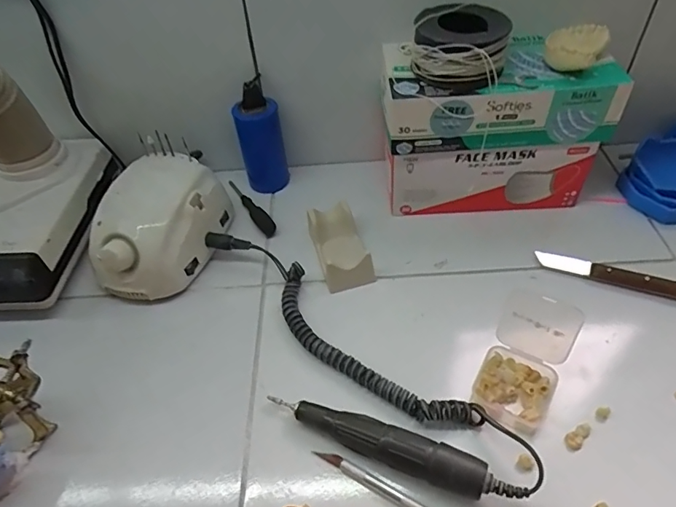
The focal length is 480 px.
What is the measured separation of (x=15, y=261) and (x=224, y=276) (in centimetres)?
17.7

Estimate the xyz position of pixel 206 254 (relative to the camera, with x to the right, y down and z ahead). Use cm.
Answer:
(-13.1, 0.1, 47.8)

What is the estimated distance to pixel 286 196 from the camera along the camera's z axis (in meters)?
0.554

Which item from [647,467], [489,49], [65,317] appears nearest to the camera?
[647,467]

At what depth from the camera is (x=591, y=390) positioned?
0.380 meters

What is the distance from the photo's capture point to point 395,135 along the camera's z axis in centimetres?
44.2

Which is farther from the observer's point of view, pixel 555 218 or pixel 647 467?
pixel 555 218

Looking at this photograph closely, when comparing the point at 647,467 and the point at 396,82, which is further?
the point at 396,82

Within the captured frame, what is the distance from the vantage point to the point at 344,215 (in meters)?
0.500

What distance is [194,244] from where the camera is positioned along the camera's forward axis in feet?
1.488

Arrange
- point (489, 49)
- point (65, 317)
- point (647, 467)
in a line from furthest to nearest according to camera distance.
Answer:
point (65, 317)
point (489, 49)
point (647, 467)

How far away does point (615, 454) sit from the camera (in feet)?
1.137

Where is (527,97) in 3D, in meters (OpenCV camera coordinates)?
(0.162, -0.134, 0.413)

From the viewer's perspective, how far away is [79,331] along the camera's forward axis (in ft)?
1.544

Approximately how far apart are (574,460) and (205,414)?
444 millimetres

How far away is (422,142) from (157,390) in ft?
1.373

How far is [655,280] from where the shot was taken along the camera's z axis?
432 millimetres

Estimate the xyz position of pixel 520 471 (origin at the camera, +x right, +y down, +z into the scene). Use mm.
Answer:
(131, 157, 346)

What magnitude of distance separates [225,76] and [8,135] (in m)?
0.401

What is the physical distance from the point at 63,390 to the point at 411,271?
1.338 feet

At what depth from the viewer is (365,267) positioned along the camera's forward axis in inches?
17.99

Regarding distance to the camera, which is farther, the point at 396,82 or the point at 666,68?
the point at 666,68

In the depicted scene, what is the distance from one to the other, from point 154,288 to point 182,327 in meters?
0.077
